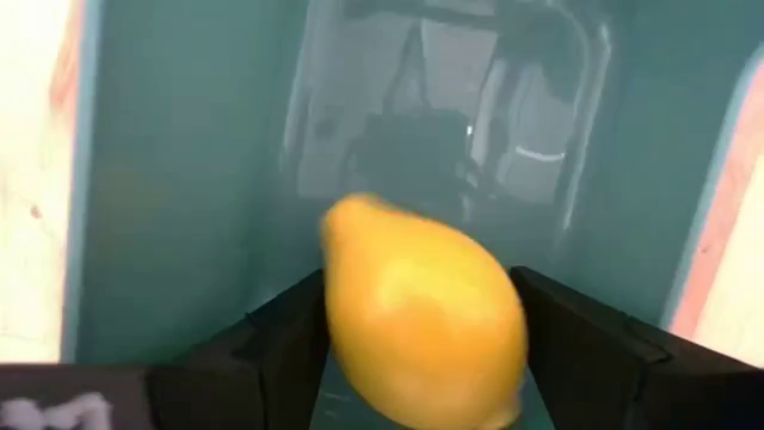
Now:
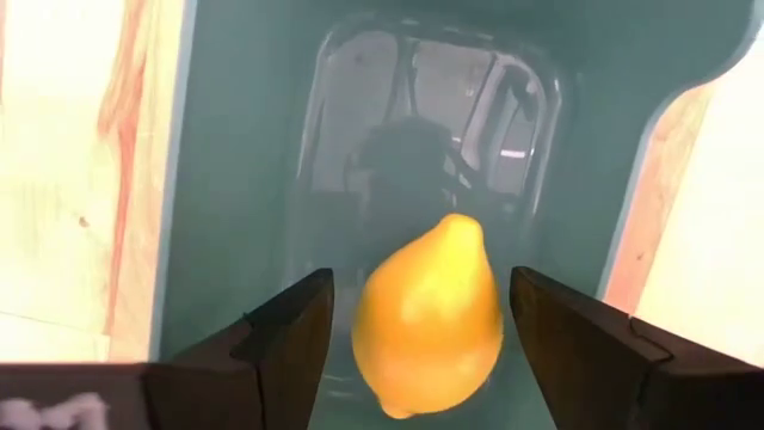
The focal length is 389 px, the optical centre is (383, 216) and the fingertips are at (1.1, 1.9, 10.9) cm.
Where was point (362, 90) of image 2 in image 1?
[360, 67]
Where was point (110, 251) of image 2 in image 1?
[63, 247]
